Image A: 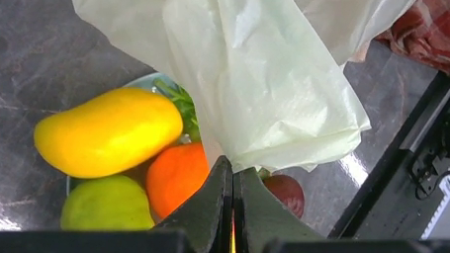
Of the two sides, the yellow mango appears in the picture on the left.
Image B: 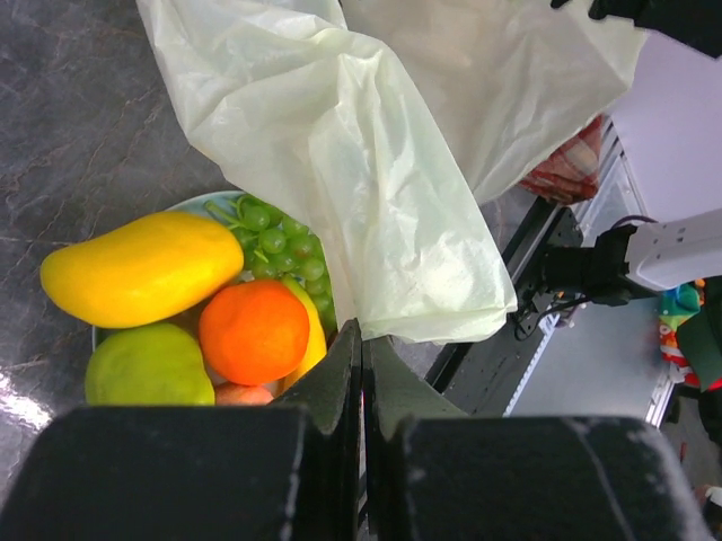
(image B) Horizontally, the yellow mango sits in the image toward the left.
